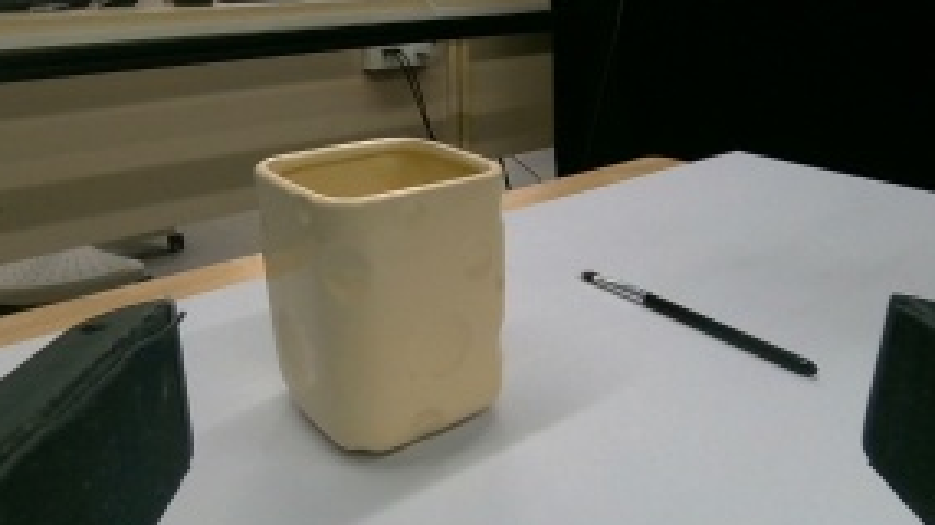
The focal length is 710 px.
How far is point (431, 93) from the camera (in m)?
1.749
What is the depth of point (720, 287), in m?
0.429
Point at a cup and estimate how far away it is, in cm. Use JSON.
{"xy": [378, 208], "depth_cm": 24.1}
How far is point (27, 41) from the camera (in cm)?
119.1
